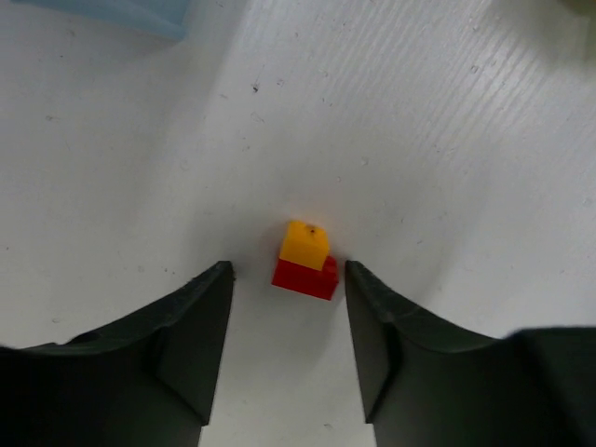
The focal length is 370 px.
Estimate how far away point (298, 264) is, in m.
0.14
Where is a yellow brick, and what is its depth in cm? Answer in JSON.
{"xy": [304, 247], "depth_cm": 13.5}
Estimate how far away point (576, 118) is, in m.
0.13
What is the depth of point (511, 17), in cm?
11.5
